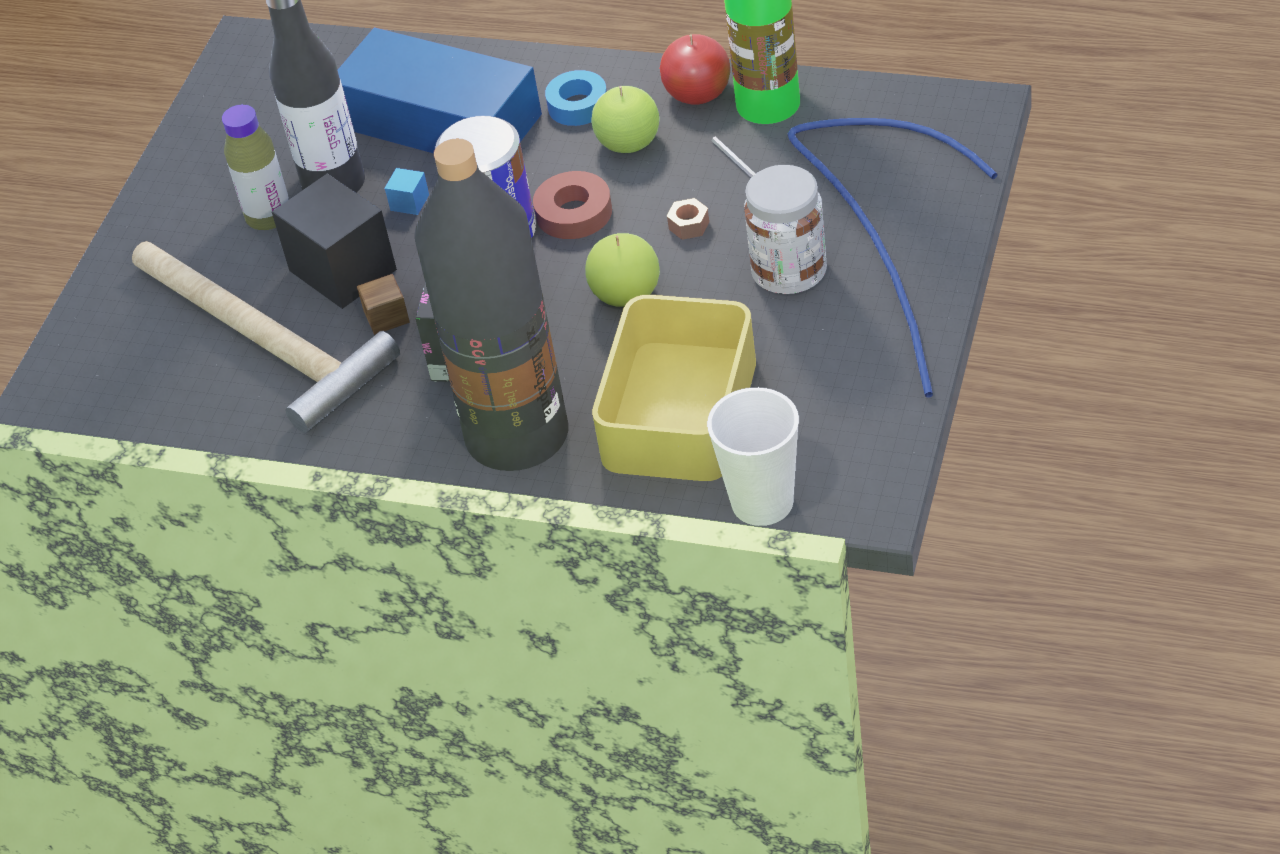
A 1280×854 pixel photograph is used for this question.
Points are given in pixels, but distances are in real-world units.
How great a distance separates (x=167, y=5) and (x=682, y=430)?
2204 millimetres

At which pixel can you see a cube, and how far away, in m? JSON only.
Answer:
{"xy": [383, 304], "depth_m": 2.152}

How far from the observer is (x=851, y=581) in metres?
2.997

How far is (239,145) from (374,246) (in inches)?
6.13

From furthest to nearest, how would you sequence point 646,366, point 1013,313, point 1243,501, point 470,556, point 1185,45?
point 1185,45 > point 1013,313 > point 1243,501 > point 646,366 > point 470,556

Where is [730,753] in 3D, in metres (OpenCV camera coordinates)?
(0.064, 0.232, 1.770)

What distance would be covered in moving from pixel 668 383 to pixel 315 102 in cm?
41.9

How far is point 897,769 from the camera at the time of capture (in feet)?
9.215

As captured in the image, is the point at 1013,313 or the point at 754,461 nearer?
the point at 754,461

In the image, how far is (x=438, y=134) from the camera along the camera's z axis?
2.303m

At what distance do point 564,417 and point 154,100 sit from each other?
75.12 inches

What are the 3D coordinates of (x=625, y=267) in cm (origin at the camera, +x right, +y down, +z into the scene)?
(-1.2, -13.6, 211.9)

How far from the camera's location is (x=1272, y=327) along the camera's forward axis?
10.493 feet

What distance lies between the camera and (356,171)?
2292 millimetres

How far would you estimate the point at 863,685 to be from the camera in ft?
9.489

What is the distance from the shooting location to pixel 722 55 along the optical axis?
230.2cm

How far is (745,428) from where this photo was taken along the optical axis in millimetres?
1970

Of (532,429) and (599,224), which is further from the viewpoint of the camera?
(599,224)
